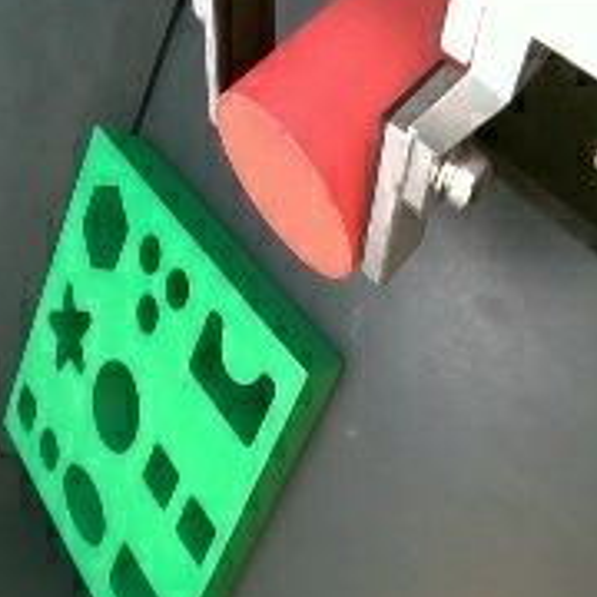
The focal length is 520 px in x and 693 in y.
measured depth of the spot at pixel (412, 349) = 32.1 cm
the spot at pixel (479, 449) camera range = 30.3 cm
the spot at pixel (422, 585) depth value = 32.1 cm
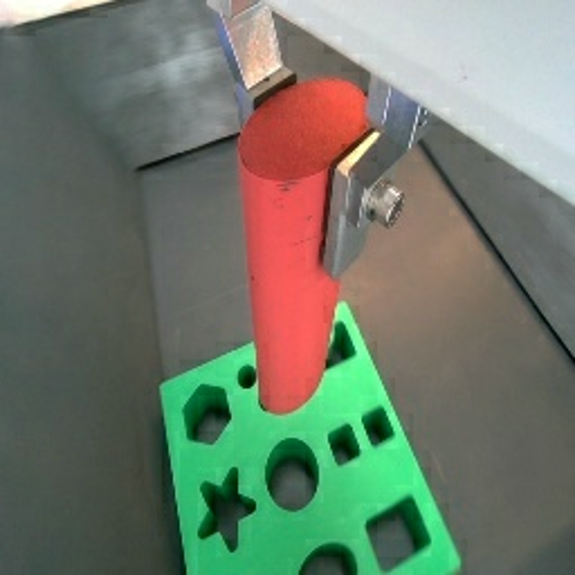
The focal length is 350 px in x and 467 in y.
measured depth of the spot at pixel (335, 508) = 33.1 cm
the spot at pixel (472, 185) camera range = 55.4 cm
the spot at pixel (88, 423) depth value = 34.6 cm
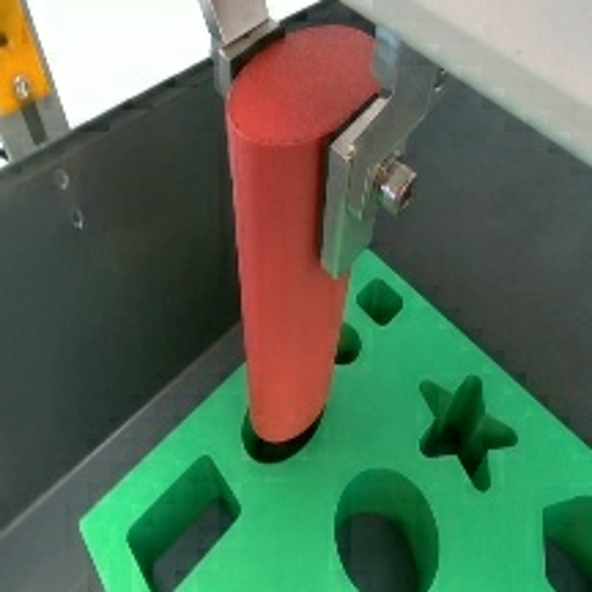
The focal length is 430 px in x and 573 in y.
measured depth of the spot at pixel (502, 390) = 26.4 cm
the spot at pixel (302, 261) camera range = 14.3 cm
the spot at pixel (464, 322) depth value = 32.0 cm
